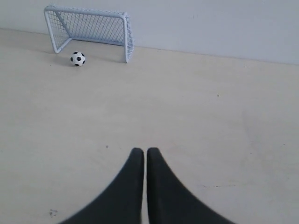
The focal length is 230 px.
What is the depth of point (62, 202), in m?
0.335
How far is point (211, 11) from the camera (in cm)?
55.1
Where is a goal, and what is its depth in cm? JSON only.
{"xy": [89, 28], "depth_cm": 63.9}
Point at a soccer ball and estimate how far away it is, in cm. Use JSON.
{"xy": [77, 59], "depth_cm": 57.3}
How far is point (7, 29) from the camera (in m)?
0.709
